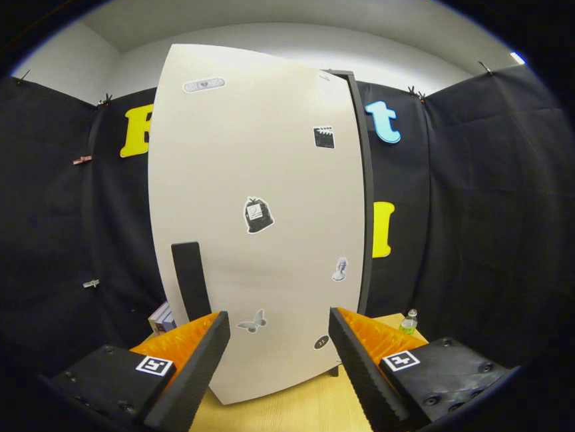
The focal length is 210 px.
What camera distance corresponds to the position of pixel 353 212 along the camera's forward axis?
38.7 centimetres

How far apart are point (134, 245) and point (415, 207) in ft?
4.486

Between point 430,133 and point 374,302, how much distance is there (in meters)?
1.129

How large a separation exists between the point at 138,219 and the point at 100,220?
217 millimetres

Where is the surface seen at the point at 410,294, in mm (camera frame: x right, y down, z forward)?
(730, 526, 1031)

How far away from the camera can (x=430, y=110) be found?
86.8 centimetres

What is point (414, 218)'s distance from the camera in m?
0.987

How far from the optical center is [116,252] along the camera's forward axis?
72.3cm

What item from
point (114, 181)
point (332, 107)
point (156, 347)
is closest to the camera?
point (156, 347)

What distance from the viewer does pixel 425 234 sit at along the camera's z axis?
999 millimetres

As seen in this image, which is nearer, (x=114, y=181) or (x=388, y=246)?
(x=114, y=181)

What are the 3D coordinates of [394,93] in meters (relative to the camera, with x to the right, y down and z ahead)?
(0.627, -0.800, 0.908)

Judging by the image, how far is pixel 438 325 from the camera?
81.9 centimetres

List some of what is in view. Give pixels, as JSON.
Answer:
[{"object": "shoe cabinet door", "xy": [258, 192]}, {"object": "wooden worktop", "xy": [278, 415]}]

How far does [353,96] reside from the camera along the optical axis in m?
0.374

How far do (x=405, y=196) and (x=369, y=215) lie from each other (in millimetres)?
719

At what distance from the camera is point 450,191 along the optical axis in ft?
2.807
